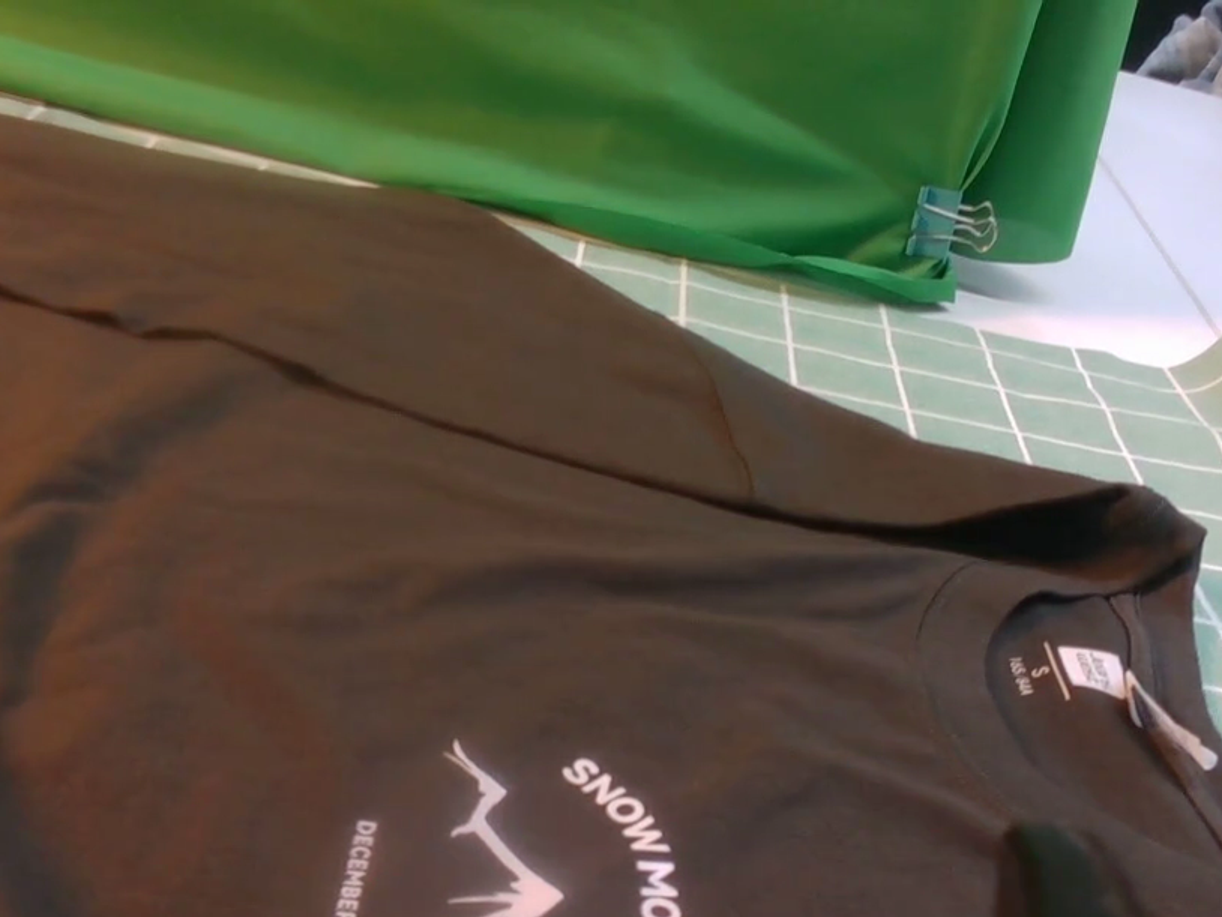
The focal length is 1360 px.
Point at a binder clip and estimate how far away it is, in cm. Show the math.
Pixel: (946, 222)
Opposite edges: (912, 219), (997, 231)
Apparent size = sqrt((997 - 912)**2 + (231 - 219)**2) = 86 px
True size ~ 4.3 cm
Distance from the camera = focal length * true size / apparent size = 1360 * 4.3 / 86 = 68.0 cm
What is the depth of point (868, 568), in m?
0.439
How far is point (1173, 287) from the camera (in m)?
0.746
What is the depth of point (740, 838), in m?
0.330
